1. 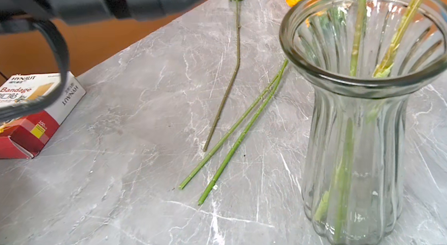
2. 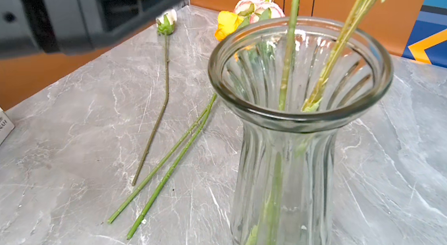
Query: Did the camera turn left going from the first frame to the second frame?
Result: no
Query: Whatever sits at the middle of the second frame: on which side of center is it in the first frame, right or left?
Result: right
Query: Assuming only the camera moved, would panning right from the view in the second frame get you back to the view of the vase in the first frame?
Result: no
